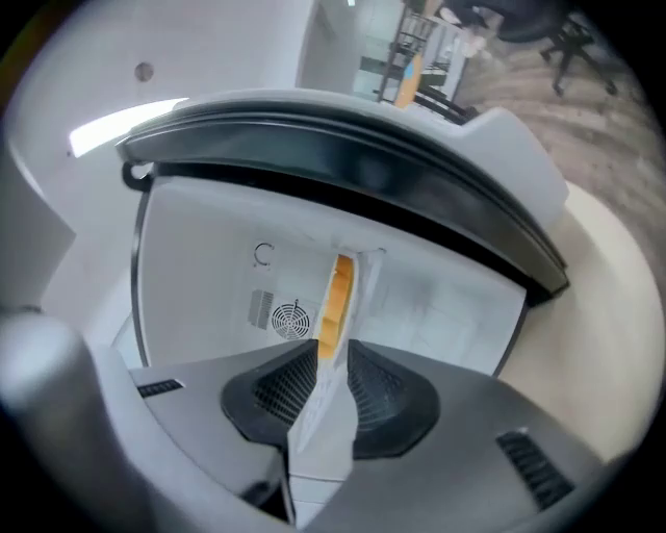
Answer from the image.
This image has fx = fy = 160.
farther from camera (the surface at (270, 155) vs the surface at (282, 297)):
The surface at (282, 297).
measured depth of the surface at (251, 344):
324 mm.
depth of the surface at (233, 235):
249 mm.
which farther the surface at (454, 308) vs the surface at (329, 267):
The surface at (329, 267).
